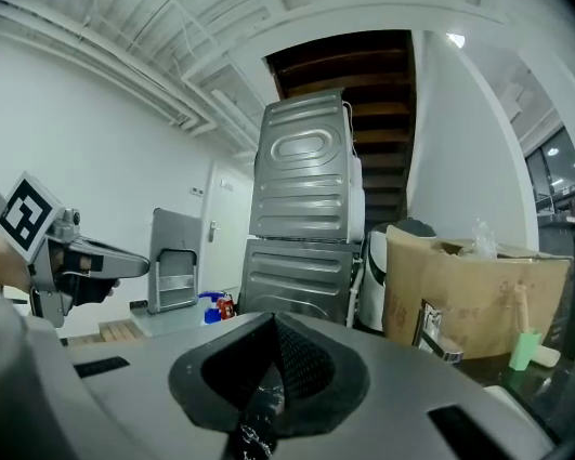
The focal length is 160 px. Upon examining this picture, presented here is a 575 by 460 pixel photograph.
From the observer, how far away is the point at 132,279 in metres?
1.270

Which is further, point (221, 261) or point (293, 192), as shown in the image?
point (221, 261)

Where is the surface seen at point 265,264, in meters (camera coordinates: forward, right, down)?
(0.754, -0.100, 0.163)

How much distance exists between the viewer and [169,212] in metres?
1.530

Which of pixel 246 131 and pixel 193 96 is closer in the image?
pixel 193 96

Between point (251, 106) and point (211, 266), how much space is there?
7.577 feet

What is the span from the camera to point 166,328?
1.103m

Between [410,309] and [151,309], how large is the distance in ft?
6.653

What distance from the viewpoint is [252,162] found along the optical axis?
285.2cm

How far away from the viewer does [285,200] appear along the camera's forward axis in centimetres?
75.7

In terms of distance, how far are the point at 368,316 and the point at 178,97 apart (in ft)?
8.861

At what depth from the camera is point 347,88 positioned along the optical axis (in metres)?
1.171

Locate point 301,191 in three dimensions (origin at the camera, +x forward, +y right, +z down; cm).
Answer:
(73.4, 6.4, -17.6)

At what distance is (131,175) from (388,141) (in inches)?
103.74

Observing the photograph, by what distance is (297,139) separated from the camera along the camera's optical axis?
2.548 feet

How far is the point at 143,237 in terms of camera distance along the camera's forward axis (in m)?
1.409

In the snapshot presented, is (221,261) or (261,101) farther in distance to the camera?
(221,261)

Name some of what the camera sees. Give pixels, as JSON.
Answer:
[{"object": "blue cap", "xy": [211, 315]}]
